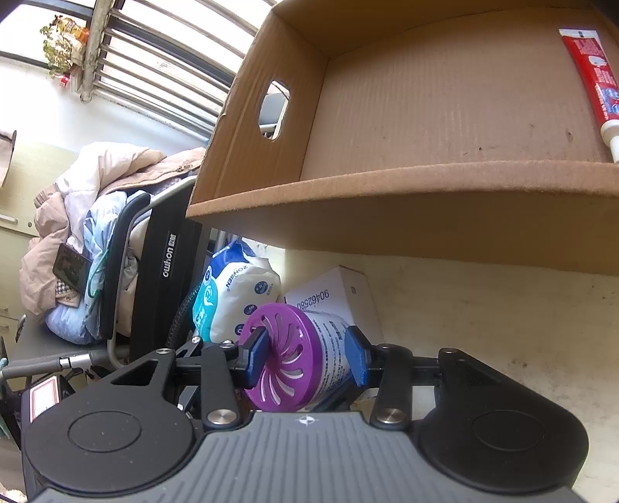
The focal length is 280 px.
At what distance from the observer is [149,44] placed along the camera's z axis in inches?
26.21

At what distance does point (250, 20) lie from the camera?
536 millimetres

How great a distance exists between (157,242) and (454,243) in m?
0.534

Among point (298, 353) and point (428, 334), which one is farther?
point (428, 334)

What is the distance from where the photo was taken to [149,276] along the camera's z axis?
50.8cm

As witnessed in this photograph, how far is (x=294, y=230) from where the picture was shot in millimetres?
199

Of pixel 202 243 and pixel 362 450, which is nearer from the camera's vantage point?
pixel 362 450

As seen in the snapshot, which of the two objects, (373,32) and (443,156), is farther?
(373,32)

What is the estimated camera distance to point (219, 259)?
0.928 feet

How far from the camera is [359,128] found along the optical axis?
0.260 meters

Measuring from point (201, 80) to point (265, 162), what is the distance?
3.169 feet

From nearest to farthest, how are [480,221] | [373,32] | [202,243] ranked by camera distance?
[480,221]
[373,32]
[202,243]

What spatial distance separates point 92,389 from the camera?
2.13 inches

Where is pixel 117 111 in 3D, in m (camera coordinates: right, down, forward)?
(-1.002, -0.793, 1.103)

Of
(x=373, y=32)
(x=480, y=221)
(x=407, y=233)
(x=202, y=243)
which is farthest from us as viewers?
(x=202, y=243)

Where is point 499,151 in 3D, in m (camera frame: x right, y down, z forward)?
(0.135, -0.079, 0.159)

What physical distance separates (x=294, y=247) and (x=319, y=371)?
181 millimetres

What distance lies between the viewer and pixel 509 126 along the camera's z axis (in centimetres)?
15.3

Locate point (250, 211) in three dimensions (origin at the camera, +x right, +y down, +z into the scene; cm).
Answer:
(-3.4, -3.0, 16.4)

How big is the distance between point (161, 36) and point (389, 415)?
1.100m

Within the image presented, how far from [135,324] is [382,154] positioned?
53.5 cm

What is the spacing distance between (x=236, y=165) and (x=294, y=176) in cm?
7.2

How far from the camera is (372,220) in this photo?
137 mm
